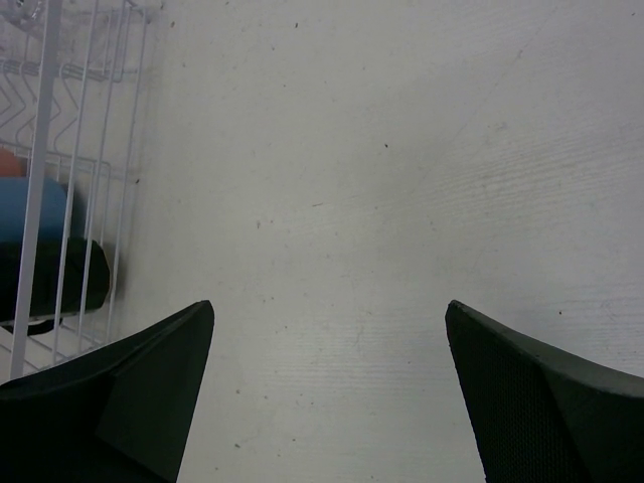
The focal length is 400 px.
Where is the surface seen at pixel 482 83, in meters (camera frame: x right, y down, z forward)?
(0.106, -0.115, 0.273)

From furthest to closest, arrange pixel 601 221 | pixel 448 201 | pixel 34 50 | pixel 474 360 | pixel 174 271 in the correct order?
pixel 34 50
pixel 174 271
pixel 448 201
pixel 601 221
pixel 474 360

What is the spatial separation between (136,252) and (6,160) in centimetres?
21.0

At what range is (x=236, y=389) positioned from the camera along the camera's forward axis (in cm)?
37.7

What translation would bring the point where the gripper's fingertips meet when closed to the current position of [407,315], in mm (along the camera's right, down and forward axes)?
(60, 34, 153)

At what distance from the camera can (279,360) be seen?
35.5cm

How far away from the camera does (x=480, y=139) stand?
0.275 m

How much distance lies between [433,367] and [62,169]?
1.608ft

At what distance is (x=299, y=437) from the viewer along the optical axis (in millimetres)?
348

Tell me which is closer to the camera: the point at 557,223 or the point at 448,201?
the point at 557,223

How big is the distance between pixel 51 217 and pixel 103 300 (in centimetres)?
10.7

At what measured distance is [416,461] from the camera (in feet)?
0.995

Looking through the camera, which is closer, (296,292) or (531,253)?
(531,253)

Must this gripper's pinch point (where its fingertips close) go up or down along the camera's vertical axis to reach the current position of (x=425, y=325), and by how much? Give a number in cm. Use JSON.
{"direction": "down", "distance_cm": 4.0}

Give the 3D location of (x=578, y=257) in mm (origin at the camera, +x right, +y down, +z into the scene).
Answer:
(159, 6, 252)

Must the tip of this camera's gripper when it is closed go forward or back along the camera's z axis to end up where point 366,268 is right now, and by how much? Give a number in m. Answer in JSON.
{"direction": "forward", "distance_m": 0.166}

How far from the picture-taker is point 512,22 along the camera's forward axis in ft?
0.865

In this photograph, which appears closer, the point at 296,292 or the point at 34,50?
the point at 296,292

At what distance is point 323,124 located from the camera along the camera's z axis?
328 millimetres

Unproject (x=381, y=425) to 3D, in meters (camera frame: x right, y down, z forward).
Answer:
(0.041, 0.142, 0.314)

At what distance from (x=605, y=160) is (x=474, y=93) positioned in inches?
3.71

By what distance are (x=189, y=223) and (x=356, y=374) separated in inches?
8.63

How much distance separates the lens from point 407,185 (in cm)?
29.9

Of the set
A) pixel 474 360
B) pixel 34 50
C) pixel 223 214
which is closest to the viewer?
pixel 474 360

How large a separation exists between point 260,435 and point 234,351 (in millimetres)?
81

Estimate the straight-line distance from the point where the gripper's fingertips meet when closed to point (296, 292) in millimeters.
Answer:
198

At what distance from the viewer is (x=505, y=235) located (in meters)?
0.270
